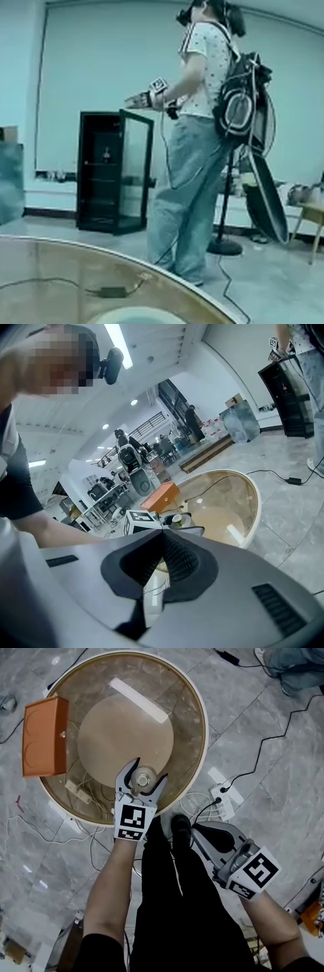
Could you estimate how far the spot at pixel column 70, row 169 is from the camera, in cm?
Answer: 249 centimetres
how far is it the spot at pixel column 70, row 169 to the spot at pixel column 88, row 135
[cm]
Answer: 58 centimetres
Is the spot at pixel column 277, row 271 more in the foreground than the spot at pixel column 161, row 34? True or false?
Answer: True
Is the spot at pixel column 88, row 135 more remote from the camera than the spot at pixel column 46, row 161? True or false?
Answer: False
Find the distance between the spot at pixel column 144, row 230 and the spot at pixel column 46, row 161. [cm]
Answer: 141 centimetres
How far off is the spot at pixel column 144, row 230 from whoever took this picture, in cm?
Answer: 216 centimetres
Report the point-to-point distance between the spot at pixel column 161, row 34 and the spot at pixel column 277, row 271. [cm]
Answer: 260 centimetres
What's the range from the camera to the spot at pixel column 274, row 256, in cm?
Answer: 179 centimetres
